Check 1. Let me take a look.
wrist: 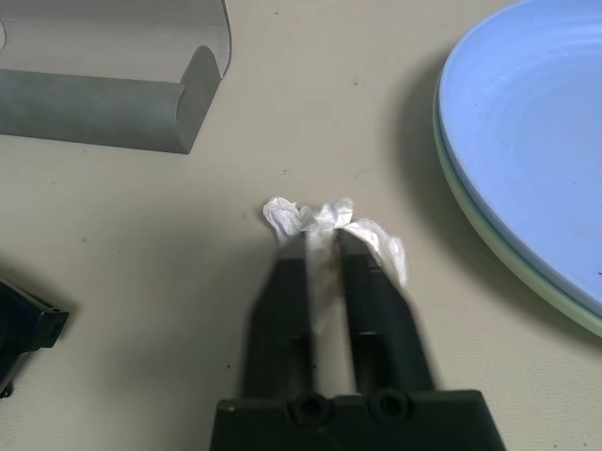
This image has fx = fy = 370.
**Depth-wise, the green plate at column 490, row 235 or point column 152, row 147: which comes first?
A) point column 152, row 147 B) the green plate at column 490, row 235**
B

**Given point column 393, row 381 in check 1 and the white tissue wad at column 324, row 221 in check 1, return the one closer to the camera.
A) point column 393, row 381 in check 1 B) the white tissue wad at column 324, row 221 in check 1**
A

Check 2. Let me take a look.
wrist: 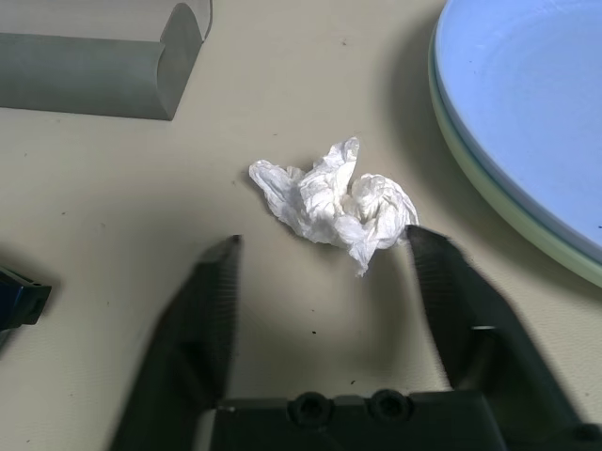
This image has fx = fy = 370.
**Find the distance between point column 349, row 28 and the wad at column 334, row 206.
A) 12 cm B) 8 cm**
A

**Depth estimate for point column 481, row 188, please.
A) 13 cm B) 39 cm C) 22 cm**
A

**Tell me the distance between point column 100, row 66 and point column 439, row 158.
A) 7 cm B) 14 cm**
B

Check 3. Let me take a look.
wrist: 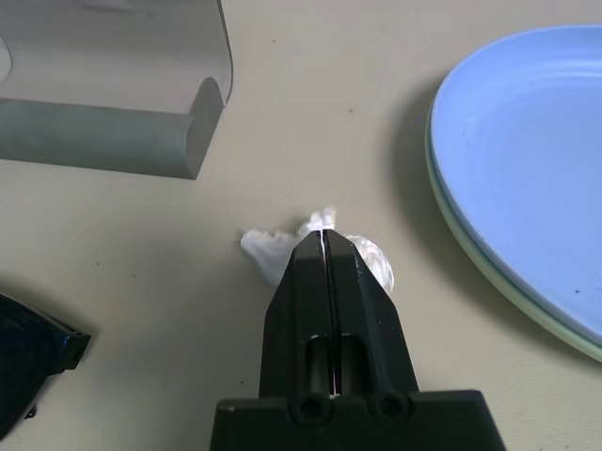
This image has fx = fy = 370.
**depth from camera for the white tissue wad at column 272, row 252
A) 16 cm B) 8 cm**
A

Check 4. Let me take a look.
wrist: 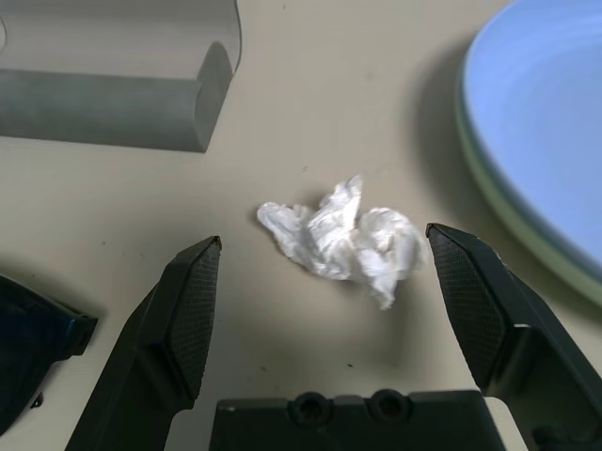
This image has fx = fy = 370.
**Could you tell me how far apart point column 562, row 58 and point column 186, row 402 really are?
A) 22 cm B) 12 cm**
A

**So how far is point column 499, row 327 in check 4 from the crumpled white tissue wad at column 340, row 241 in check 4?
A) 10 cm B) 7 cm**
B

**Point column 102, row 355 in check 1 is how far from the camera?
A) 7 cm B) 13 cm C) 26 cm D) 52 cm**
B

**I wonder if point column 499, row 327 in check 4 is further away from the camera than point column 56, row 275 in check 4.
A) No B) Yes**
A

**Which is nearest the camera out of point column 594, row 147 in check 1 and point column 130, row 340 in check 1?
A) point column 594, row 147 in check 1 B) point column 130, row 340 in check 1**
B

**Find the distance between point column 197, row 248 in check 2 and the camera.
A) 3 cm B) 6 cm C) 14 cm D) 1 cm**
C

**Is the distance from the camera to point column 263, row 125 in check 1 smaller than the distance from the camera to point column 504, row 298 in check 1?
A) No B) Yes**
A

